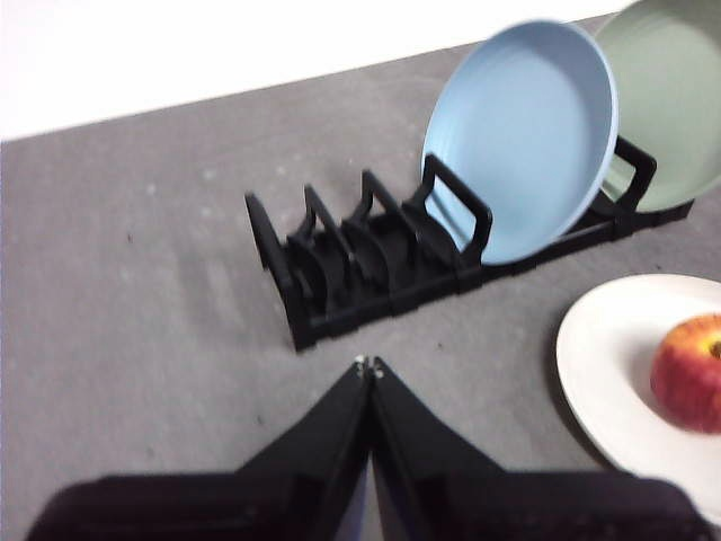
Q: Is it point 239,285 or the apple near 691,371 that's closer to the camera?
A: apple near 691,371
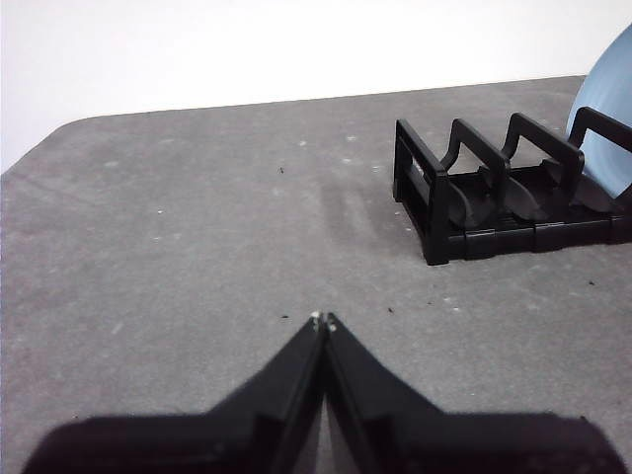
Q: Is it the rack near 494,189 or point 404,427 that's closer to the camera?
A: point 404,427
